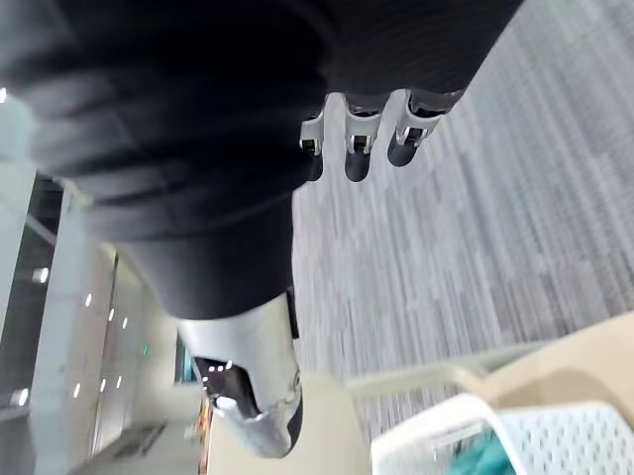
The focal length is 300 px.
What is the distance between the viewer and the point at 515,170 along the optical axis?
774mm

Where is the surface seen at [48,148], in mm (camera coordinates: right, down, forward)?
(-40, -16, 47)

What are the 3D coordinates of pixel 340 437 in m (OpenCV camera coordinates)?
(0.041, 0.229, 0.364)

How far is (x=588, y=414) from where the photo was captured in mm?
218

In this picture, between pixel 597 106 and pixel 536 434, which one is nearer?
pixel 536 434

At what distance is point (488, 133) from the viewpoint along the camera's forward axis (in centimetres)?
85.1

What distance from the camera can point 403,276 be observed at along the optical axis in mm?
1212

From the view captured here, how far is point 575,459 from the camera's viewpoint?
19.2 centimetres

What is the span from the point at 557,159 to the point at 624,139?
4.90 inches

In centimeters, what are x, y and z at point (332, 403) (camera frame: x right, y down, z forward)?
(3.2, 19.0, 37.0)

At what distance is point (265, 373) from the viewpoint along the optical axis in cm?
6.5

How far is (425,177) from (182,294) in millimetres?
1172

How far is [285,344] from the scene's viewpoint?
68 millimetres

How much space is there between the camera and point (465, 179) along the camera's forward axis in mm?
927

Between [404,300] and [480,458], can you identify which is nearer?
[480,458]

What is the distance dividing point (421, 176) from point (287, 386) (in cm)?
117.4

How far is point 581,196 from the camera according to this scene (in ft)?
2.086

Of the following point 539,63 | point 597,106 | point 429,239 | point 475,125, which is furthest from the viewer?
point 429,239

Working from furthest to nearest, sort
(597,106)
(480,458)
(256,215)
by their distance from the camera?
(597,106) > (480,458) > (256,215)

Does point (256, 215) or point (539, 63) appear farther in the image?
point (539, 63)

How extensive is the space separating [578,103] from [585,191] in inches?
7.68

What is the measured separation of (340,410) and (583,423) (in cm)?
23.6

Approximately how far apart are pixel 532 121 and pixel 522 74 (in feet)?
0.425
